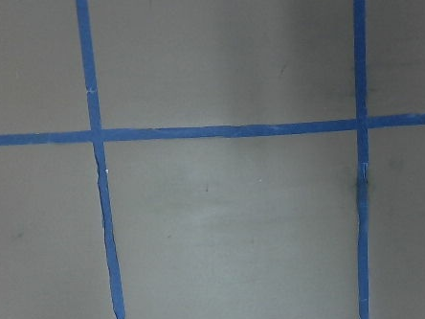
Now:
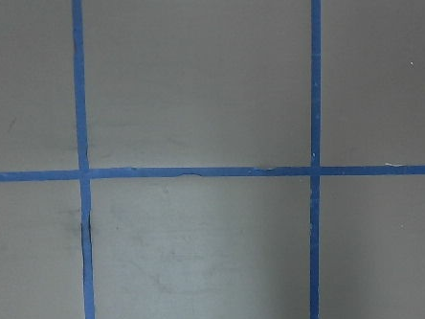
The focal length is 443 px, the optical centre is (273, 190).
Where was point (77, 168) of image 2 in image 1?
[354, 116]
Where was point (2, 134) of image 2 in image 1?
[273, 82]
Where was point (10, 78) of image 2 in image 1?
[282, 15]
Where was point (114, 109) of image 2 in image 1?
[397, 47]
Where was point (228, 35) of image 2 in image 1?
out of view
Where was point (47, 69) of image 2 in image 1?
[323, 3]
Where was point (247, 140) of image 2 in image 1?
out of view
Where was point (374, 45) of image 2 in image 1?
out of view
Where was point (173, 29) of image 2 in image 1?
out of view
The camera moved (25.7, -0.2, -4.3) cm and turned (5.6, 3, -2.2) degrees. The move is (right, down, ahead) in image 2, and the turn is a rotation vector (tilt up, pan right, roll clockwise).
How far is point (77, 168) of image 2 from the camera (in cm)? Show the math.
In image 1: (354, 116)
Lens distortion: small
Corrected for the turn = (354, 116) rotated by (-5.6, -3, 2.2) degrees = (331, 163)
Disparity in x = 331 - 77 = 254 px
Pixels from centre = 331 - 273 = 58 px
Depth = (focal length * move right - pixels from centre * move ahead) / disparity = (443 * 25.7 - 58 * (-4.3)) / 254 = (11385.1 - (-249.4)) / 254 = 11634.5 / 254 = 45.8 cm
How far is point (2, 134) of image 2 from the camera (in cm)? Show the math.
In image 1: (273, 82)
Lens distortion: small
Corrected for the turn = (273, 82) rotated by (-5.6, -3, 2.2) degrees = (253, 126)
Disparity in x = 253 - 2 = 251 px
Pixels from centre = 253 - 273 = -20 px
Depth = (focal length * move right - pixels from centre * move ahead) / disparity = (443 * 25.7 - (-20) * (-4.3)) / 251 = (11385.1 - 86) / 251 = 11299.1 / 251 = 45.0 cm
